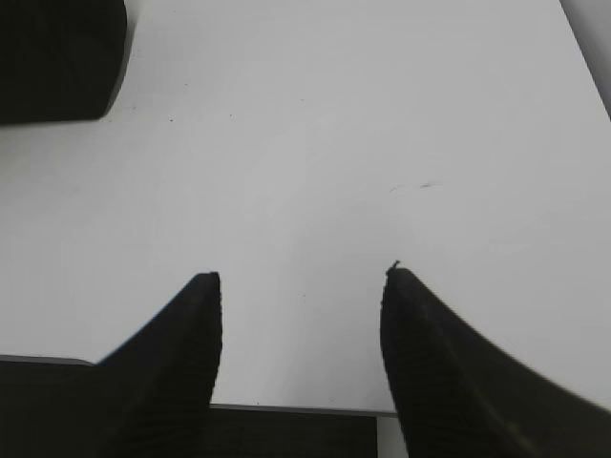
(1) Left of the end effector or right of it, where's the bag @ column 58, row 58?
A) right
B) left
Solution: B) left
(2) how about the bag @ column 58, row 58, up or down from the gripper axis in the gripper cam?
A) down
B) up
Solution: B) up
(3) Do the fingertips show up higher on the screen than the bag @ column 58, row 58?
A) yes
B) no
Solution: B) no
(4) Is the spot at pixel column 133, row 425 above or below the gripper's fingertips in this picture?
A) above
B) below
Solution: B) below
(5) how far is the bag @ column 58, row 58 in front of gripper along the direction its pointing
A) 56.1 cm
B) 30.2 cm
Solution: B) 30.2 cm
